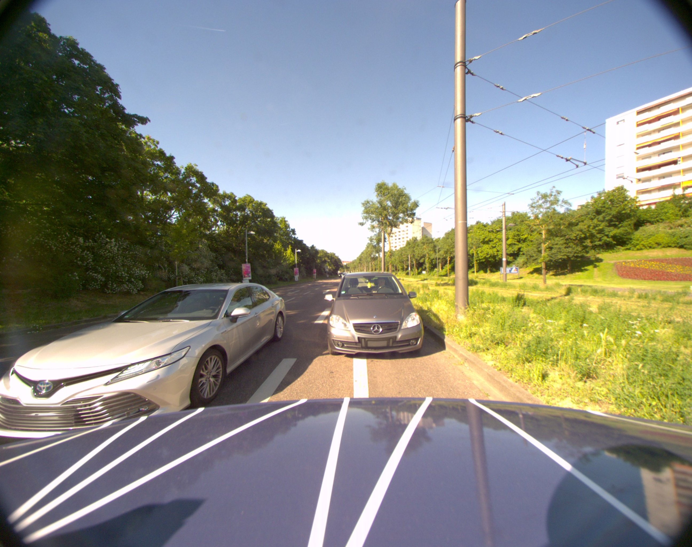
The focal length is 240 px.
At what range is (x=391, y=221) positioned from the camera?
18787 millimetres

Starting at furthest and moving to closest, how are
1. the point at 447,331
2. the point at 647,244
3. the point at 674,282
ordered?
the point at 647,244
the point at 674,282
the point at 447,331

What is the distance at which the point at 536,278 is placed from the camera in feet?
121

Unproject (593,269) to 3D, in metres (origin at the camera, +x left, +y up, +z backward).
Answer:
(-34.11, 1.00, -33.65)

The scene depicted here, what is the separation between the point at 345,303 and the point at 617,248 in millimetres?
50520

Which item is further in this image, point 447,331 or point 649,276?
point 649,276

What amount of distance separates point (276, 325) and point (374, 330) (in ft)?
9.25

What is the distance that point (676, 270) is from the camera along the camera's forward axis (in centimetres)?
2722

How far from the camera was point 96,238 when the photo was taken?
50.1ft

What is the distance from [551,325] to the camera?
18.4ft

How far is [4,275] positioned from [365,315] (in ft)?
55.5

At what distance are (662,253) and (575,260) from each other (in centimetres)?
845

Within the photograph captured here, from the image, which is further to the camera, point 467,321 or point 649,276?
point 649,276

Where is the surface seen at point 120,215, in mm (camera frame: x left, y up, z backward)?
(10555, 2794, -11290)

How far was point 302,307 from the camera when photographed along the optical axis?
12449mm

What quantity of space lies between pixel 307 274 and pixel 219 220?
42.9m

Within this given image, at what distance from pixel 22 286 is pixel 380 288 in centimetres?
1706

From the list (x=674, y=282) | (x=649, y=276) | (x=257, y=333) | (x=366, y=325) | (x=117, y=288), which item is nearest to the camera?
(x=366, y=325)

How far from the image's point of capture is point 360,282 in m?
5.55

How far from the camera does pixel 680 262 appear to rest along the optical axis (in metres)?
28.6

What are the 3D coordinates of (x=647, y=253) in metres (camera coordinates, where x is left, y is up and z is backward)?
(-40.52, 3.02, -32.84)

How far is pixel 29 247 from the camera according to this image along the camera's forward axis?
38.5 feet

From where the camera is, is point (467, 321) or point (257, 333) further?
point (467, 321)
